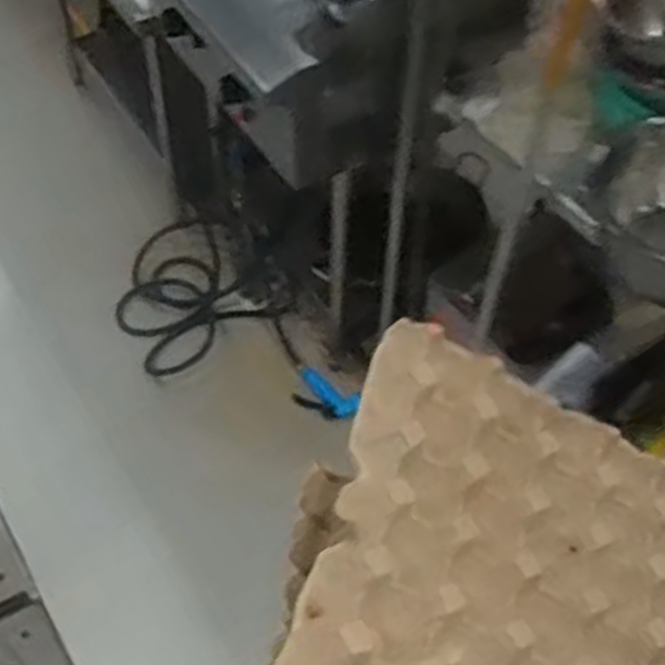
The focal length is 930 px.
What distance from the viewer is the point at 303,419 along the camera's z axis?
1.937 m

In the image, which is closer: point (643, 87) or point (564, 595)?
point (564, 595)

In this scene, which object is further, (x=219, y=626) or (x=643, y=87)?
(x=219, y=626)

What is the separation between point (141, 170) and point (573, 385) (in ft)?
4.866

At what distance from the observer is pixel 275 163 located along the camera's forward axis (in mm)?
1586

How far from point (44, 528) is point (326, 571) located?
1.392 meters

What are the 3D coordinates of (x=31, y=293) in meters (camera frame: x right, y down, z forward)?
(-0.745, -0.094, 2.281)

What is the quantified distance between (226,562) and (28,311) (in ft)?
2.906

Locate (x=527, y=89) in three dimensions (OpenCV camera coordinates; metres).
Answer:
(0.291, -0.363, 1.466)

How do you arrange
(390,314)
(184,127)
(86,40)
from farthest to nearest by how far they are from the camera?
(86,40), (184,127), (390,314)

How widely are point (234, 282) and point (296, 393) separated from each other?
0.326 meters

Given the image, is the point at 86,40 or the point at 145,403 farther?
the point at 86,40

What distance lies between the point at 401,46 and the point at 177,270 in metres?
0.934

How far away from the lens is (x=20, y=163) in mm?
2689

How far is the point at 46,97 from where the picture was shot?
2687 millimetres

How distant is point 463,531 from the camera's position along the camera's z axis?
1.792 feet

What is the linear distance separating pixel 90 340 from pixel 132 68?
913 mm

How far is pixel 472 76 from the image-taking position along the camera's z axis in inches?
58.70

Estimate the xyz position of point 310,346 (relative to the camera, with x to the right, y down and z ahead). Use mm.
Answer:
(-50, 32, 2026)

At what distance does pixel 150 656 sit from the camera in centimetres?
161.5

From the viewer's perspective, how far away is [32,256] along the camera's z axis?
2.327 m

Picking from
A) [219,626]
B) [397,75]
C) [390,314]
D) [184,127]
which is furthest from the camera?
[184,127]

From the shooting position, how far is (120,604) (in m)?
1.679
